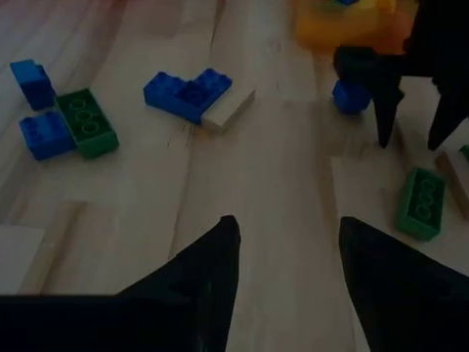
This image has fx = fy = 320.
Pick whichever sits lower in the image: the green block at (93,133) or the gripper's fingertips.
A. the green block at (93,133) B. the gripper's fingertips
B

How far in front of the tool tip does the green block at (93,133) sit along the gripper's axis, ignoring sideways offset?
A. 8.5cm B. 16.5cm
B

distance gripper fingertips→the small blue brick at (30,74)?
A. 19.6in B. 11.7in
B

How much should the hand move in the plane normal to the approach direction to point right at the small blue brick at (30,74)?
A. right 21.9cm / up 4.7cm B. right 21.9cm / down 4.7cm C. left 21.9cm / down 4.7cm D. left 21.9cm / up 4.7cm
D

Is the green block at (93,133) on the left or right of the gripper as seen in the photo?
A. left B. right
A

